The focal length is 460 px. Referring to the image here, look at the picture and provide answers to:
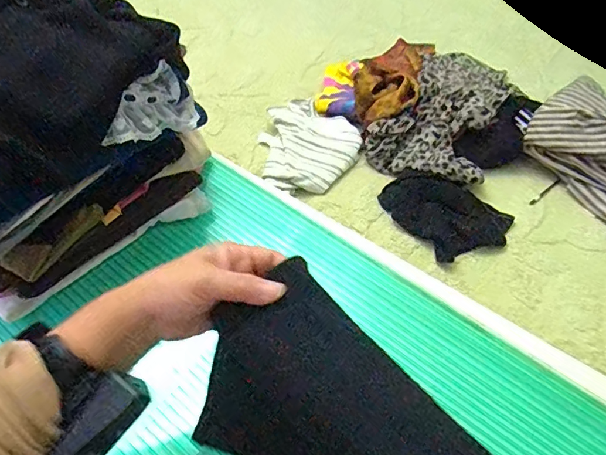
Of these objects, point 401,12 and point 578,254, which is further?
point 401,12

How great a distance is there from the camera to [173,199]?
0.654 meters

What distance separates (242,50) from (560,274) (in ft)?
2.564

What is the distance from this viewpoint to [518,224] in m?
0.753

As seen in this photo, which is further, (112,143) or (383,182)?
(383,182)

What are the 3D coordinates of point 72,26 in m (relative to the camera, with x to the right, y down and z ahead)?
(-0.235, -0.205, 0.472)

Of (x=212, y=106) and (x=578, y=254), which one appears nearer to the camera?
(x=578, y=254)

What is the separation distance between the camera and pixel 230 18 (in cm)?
110.1

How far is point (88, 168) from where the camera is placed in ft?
1.640

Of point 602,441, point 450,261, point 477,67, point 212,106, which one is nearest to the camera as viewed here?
point 602,441

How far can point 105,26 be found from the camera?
1.596 ft

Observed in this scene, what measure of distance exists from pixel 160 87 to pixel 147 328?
0.946 feet

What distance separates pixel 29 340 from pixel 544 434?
0.546 meters

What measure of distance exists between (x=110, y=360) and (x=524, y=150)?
29.52 inches

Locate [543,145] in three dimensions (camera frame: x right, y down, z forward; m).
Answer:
(0.412, -0.141, 0.794)

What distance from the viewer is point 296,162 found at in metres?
0.800

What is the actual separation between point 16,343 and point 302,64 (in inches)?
33.45

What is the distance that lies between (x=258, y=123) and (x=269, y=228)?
0.973 ft

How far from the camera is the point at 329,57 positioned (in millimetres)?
1056

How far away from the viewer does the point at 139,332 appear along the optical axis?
0.344 m

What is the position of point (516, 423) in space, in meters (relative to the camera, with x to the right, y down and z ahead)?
(0.254, 0.232, 0.551)

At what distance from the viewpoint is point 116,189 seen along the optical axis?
0.565 metres

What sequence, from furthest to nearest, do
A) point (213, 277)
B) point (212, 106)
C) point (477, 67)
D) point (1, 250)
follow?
1. point (477, 67)
2. point (212, 106)
3. point (1, 250)
4. point (213, 277)
